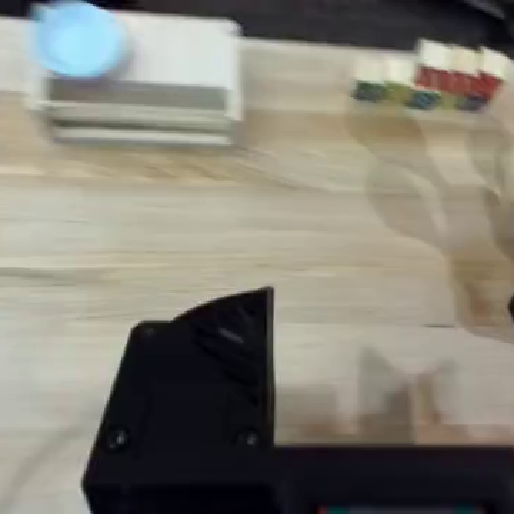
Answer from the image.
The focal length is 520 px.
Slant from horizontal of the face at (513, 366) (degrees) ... 0
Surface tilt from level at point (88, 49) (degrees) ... 1
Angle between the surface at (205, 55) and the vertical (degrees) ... 89
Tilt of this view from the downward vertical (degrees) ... 19
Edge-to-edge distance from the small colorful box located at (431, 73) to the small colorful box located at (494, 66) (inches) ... 1.2
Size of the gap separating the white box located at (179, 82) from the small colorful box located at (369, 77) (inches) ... 4.8
